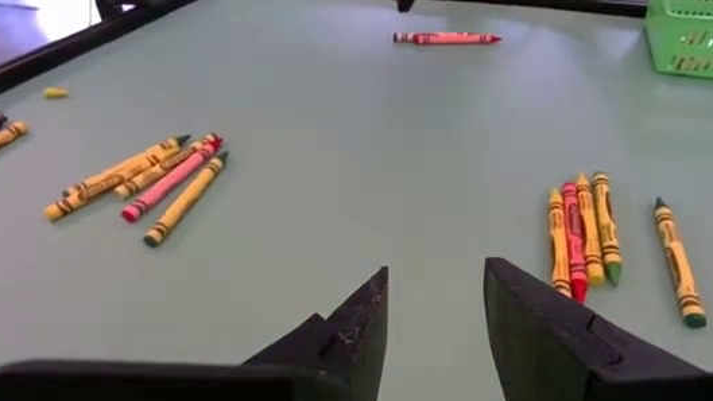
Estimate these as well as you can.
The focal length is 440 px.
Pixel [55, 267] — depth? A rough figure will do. The depth is 25 centimeters.
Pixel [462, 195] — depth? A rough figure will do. The depth is 28 centimeters.
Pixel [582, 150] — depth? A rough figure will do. The depth is 30 centimeters.
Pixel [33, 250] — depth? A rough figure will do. The depth is 26 centimeters.
